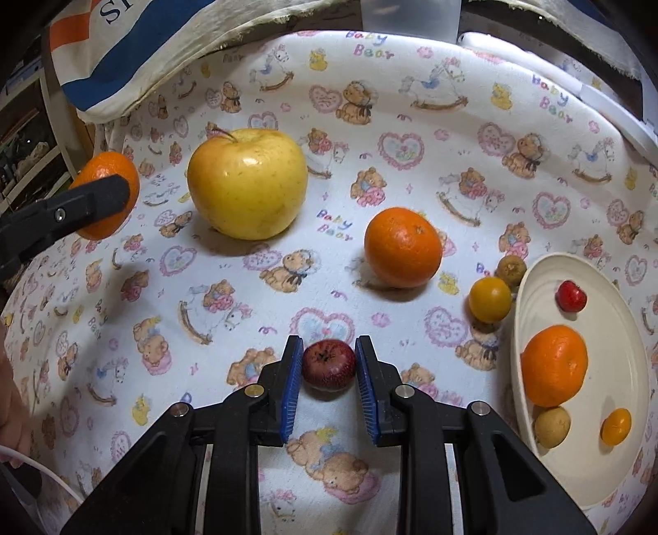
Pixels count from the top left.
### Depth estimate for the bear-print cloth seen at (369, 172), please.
roughly 19.7 centimeters

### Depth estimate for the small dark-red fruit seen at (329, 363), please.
roughly 11.0 centimeters

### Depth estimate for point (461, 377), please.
roughly 12.0 centimeters

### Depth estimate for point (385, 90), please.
roughly 14.0 centimeters

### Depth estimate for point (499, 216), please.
roughly 16.5 centimeters

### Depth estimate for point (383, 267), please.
roughly 14.1 centimeters

